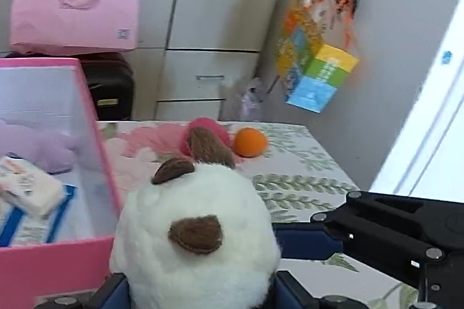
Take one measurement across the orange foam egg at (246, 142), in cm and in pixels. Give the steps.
Physical size ≈ 5.0 cm
Edges: (233, 142), (268, 142)
Apparent size = 268 − 233 = 35 px
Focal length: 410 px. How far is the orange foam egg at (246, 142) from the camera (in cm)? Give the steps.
Distance from the camera = focal length × physical size / apparent size = 410 × 5.0 / 35 = 58.6 cm
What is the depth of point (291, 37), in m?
1.04
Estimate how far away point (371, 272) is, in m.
0.45
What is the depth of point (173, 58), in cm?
124.1
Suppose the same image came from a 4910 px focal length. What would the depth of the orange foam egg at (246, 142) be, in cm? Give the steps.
Distance from the camera = focal length × physical size / apparent size = 4910 × 5.0 / 35 = 701.4 cm
